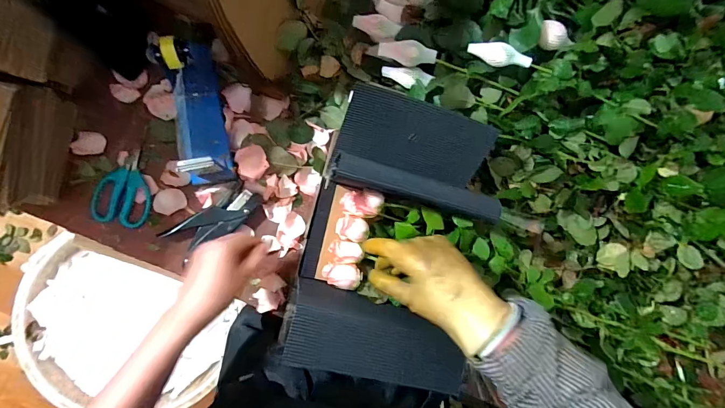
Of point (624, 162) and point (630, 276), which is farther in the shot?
point (630, 276)

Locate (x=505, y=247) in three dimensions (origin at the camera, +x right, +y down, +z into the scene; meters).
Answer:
(0.220, 0.067, 0.555)

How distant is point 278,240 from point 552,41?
0.496 m

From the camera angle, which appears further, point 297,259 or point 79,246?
point 79,246

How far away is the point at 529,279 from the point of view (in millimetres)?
558

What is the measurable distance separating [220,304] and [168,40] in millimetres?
319

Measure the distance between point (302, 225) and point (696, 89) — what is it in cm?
61.5

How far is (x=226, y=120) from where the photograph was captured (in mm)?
553

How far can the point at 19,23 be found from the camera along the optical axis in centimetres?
40.5

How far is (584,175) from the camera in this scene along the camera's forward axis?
1.894 ft

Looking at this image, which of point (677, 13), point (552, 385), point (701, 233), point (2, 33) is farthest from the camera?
point (701, 233)

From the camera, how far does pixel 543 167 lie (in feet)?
1.971

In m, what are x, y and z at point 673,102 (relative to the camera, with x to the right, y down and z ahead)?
(0.466, -0.152, 0.542)

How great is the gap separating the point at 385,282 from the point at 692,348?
0.700 meters

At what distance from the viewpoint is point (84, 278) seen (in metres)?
1.025

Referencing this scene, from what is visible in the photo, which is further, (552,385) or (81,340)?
(81,340)

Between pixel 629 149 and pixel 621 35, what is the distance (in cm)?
17.0

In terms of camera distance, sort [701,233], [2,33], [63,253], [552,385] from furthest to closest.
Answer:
[63,253]
[701,233]
[2,33]
[552,385]

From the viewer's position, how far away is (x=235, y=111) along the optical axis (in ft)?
1.841

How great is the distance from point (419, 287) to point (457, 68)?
33.8cm

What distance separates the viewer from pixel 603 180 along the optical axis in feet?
1.903

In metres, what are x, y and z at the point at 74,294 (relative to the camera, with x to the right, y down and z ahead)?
(-0.806, 0.253, 1.010)

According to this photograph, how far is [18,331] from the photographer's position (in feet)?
3.090
